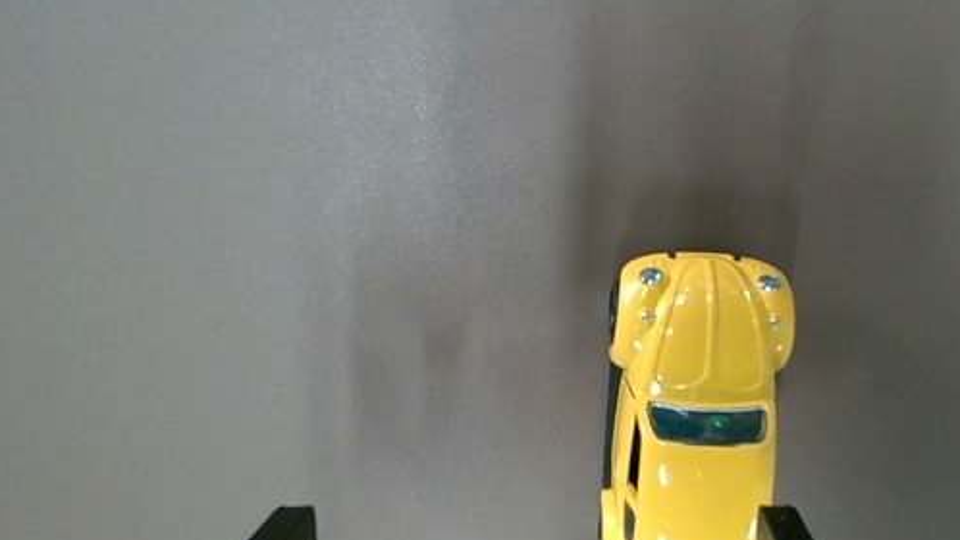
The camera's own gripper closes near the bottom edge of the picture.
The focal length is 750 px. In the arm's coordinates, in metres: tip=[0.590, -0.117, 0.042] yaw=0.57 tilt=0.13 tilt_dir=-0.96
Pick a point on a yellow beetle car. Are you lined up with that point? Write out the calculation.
Yellow beetle car: at (702, 321)
Spot straight below the gripper: (549, 414)
Offset right in the image ≈ 0.040 m
Offset up in the image ≈ 0.036 m
Image right, in the arm's axes = (cos(yaw), sin(yaw)) = (cos(0.57), sin(0.57)) = (0.842, 0.540)
Image up, in the arm's axes = (-sin(yaw), cos(yaw)) = (-0.540, 0.842)
Move = offset right · image right + offset up · image up = 0.040 · (0.842, 0.540) + 0.036 · (-0.540, 0.842) = (0.014, 0.052) m
Goal = tip + move = (0.590, -0.117) + (0.014, 0.052) = (0.604, -0.065) m
Distance to move = √(0.014² + 0.052²) = 0.054 m
Lined up (within 0.02 m)? 0.054 ≥ 0.02, so no
